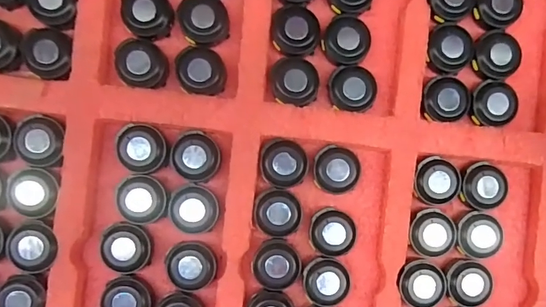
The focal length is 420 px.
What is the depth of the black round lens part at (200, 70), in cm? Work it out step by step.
Endpoints: (175, 70), (226, 70)
Actual size: about 3.1 cm
Apparent size = 226 - 175 = 51 px
Depth = focal length * actual size / apparent size = 420 * 3.1 / 51 = 25.5 cm
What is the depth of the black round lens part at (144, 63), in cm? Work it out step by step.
Endpoints: (114, 63), (168, 63)
Actual size: about 3.2 cm
Apparent size = 168 - 114 = 54 px
Depth = focal length * actual size / apparent size = 420 * 3.2 / 54 = 24.9 cm
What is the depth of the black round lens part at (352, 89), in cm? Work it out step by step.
Endpoints: (328, 89), (377, 89)
Actual size: about 3.0 cm
Apparent size = 377 - 328 = 49 px
Depth = focal length * actual size / apparent size = 420 * 3.0 / 49 = 25.7 cm
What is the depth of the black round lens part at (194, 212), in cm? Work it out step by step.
Endpoints: (168, 209), (219, 209)
Actual size: about 3.1 cm
Apparent size = 219 - 168 = 51 px
Depth = focal length * actual size / apparent size = 420 * 3.1 / 51 = 25.5 cm
